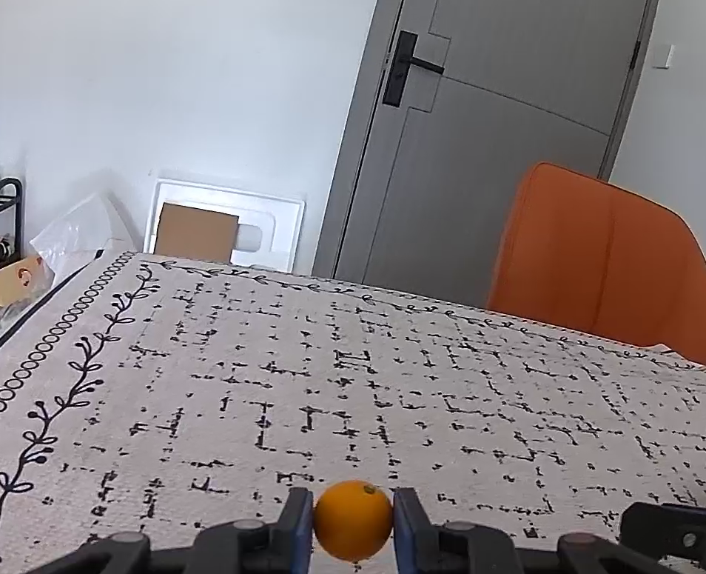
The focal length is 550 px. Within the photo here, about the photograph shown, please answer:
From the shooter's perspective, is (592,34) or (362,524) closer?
(362,524)

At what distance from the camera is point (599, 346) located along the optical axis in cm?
51.9

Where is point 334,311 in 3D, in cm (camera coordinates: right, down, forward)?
(-1.4, 1.9, 44.1)

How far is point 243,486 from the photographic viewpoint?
22.9 cm

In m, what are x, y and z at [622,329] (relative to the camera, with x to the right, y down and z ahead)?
(0.445, 0.059, 0.836)

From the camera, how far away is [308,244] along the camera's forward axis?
1.733m

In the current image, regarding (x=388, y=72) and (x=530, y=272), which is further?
(x=388, y=72)

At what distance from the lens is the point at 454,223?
1736 mm

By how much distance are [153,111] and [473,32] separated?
0.984 m

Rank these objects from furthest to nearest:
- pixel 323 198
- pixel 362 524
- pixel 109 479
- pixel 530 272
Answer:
1. pixel 323 198
2. pixel 530 272
3. pixel 109 479
4. pixel 362 524

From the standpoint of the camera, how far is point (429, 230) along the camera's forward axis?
173.4 centimetres

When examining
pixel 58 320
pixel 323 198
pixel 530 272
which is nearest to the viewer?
pixel 58 320

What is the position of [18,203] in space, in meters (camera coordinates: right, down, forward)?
(-1.078, -0.310, 1.547)

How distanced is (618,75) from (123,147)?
159.7 cm

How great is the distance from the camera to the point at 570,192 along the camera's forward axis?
0.792 m

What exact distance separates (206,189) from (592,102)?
49.60 inches

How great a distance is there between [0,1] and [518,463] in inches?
75.36

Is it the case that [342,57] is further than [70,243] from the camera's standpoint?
Yes

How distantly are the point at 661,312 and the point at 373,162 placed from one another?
3.361 ft

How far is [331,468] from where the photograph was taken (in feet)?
0.835

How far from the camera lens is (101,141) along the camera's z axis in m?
1.552

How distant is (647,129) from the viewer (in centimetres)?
152.9

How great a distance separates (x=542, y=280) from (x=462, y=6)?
1138 millimetres
